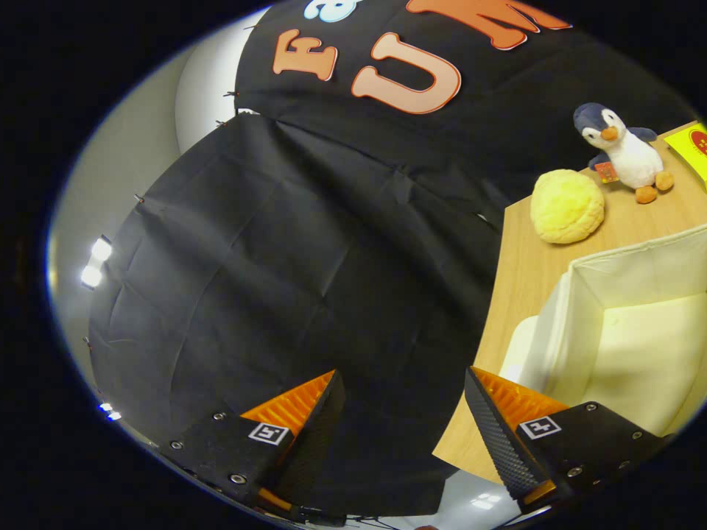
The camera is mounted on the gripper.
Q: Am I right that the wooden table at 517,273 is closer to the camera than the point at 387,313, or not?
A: Yes
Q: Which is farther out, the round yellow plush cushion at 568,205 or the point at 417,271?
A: The point at 417,271
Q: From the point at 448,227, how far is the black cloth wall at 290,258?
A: 60.7 cm
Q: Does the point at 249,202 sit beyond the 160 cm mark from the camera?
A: No
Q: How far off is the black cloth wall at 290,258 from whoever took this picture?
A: 76.1 cm
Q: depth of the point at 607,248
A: 24.6 cm
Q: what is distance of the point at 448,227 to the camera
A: 89.0 cm
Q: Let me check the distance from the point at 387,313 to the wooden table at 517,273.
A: 43.5 cm
